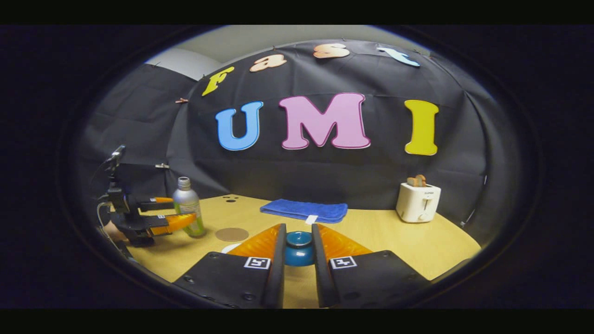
How far apart are the round brown coaster near column 231, row 234 and the blue cloth near column 304, row 211 in real space, point to point?
[a] 11.3 inches [b] 25.3 inches [c] 16.9 inches
[a]
checking depth order, the round brown coaster near column 231, row 234 or the blue teacup lid near column 298, row 245 nearer the camera?
[a] the blue teacup lid [b] the round brown coaster
[a]
Are the camera and pixel column 249, row 101 separated by more than 10 inches?
[a] Yes [b] No
[a]
What's the as-the-crow-flies distance from pixel column 276, row 186 to the blue teacup lid near column 298, row 245?
[a] 43.2 inches [b] 22.1 inches
[b]
what is distance of the blue cloth near column 304, row 211 to the camera
[a] 56.0 inches [b] 20.7 inches [c] 34.1 inches
[b]
